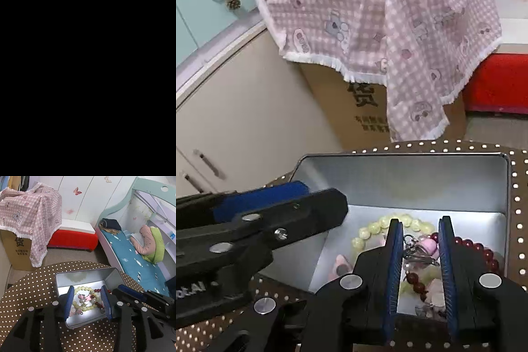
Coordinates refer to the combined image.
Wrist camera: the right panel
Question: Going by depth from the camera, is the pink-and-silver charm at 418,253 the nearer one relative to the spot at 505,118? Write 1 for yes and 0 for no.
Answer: 1

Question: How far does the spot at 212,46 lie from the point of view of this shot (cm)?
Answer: 75.9 cm.

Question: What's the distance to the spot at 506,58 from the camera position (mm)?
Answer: 886 mm.

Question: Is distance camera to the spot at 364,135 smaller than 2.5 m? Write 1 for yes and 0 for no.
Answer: 1

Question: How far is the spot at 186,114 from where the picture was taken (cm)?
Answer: 64.6 cm.

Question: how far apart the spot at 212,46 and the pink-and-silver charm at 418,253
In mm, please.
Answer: 899 mm.

